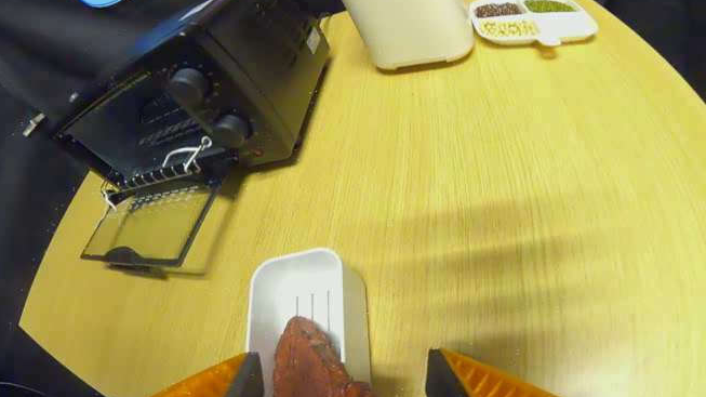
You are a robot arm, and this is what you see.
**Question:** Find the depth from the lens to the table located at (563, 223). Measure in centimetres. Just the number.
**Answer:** 22.2

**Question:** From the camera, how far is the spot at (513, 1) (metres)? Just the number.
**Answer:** 0.409

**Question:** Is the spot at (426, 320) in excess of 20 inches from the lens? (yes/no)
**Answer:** no

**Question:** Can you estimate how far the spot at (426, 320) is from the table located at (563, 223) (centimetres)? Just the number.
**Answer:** 12.6

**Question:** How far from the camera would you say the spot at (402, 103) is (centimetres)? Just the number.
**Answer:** 37.7

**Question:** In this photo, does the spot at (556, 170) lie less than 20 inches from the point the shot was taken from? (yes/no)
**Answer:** yes

